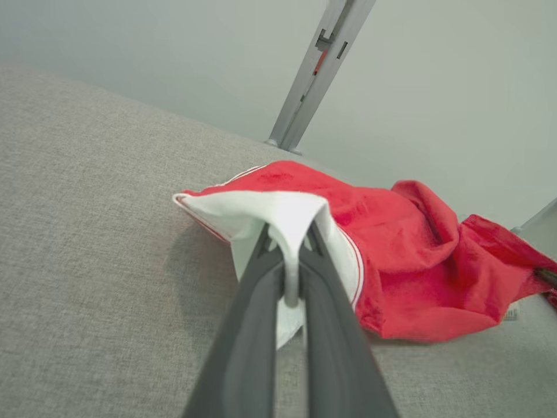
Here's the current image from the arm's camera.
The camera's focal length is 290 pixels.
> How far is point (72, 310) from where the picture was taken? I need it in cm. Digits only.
15.1
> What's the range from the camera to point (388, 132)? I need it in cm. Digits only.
71.5
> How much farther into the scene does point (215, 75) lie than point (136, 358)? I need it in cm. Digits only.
43.4
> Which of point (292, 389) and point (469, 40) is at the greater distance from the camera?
point (469, 40)
